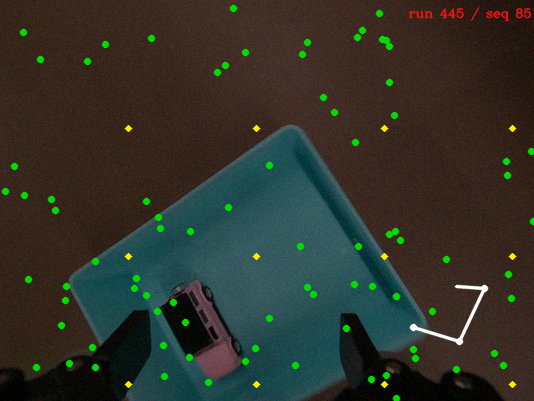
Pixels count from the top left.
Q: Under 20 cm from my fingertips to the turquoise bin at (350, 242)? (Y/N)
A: N
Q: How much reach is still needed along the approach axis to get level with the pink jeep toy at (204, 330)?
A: roughly 21.1 cm
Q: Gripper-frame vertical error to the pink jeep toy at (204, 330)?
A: 12.0 cm down
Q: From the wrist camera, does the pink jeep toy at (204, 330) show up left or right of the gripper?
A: left
